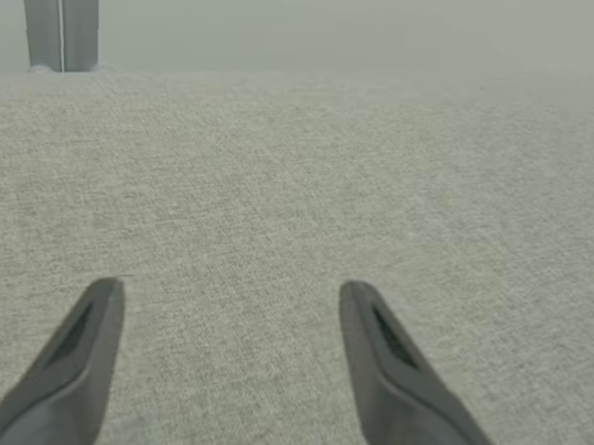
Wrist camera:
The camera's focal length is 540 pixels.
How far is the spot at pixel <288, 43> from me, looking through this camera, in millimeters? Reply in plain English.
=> I'd say 696 millimetres.
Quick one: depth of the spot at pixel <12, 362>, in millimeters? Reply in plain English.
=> Around 131 millimetres.
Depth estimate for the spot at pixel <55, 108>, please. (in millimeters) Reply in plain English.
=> The camera is 250 millimetres from the spot at pixel <55, 108>.
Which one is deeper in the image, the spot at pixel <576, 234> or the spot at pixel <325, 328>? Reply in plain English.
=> The farther one is the spot at pixel <576, 234>.
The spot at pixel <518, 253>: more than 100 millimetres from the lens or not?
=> Yes
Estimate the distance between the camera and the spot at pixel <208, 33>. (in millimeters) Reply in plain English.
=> 640 millimetres from the camera.
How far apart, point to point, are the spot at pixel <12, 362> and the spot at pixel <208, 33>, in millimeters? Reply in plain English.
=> 570 millimetres or so.
